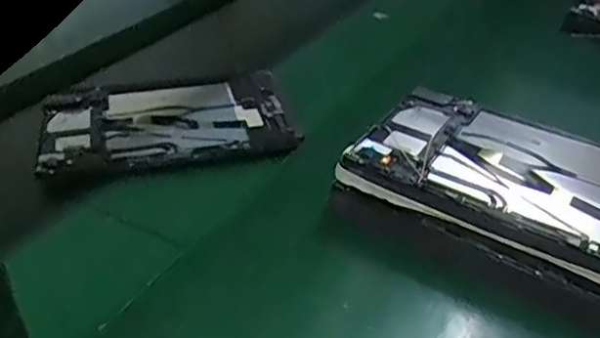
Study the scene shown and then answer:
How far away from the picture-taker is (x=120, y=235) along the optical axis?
0.503 meters

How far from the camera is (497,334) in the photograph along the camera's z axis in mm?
425

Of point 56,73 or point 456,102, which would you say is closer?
point 456,102

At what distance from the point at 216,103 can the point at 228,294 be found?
0.867 ft

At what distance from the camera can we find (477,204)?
454 mm

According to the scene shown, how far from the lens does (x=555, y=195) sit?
1.519ft

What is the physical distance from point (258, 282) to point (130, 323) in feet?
0.320

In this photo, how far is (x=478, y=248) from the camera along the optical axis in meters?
0.460

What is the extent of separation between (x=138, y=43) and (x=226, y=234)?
0.309 metres

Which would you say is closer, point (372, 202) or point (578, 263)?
point (578, 263)

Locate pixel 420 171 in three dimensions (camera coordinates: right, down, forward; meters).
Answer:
(0.093, 0.002, 0.478)

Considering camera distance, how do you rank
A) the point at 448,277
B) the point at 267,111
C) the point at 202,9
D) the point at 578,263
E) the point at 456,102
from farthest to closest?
the point at 202,9
the point at 267,111
the point at 456,102
the point at 448,277
the point at 578,263

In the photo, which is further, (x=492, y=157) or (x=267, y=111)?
(x=267, y=111)

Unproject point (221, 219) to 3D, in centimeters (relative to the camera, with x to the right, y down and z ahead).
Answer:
(-6.7, 4.3, 52.3)

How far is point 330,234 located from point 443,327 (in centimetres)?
11.4

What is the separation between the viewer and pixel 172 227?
517mm

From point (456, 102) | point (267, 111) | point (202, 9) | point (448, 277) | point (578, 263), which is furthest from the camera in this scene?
point (202, 9)

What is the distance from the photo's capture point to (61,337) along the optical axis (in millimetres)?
400

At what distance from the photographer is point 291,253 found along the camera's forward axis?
486 millimetres

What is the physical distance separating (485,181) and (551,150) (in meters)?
0.081

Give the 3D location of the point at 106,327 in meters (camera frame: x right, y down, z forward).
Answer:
(-0.130, 0.106, 0.414)

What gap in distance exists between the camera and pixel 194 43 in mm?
998

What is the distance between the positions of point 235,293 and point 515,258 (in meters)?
0.206
